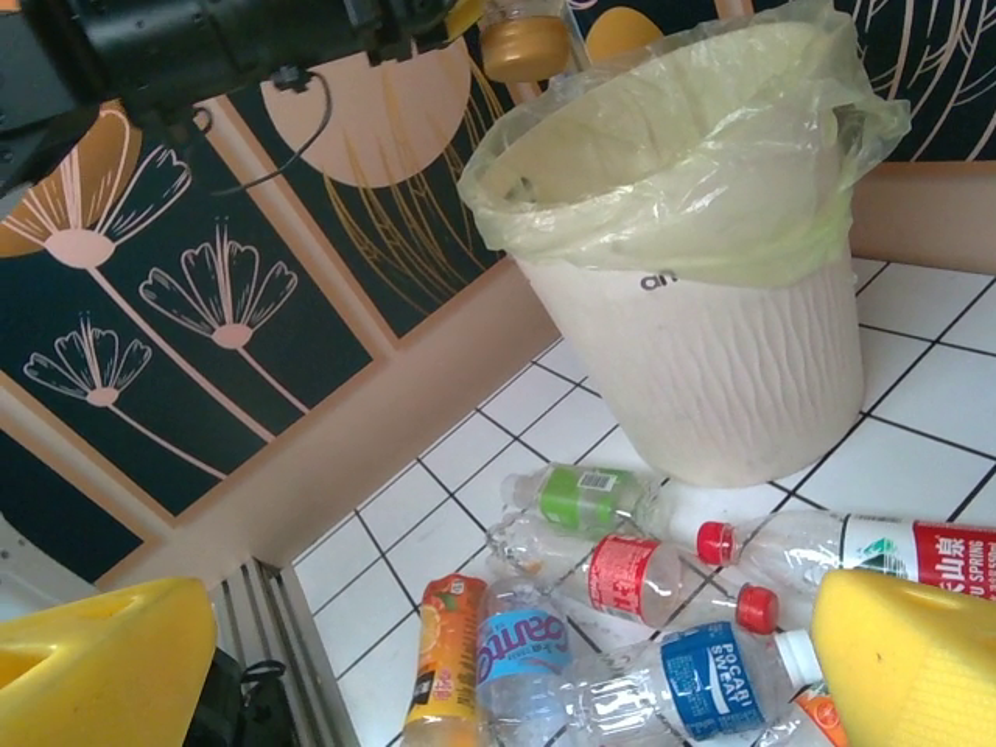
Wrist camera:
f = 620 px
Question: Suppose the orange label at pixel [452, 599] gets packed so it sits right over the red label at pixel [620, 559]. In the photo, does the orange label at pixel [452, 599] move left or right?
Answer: Right

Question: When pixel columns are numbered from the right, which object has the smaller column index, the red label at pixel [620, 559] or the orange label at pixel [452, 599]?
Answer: The red label

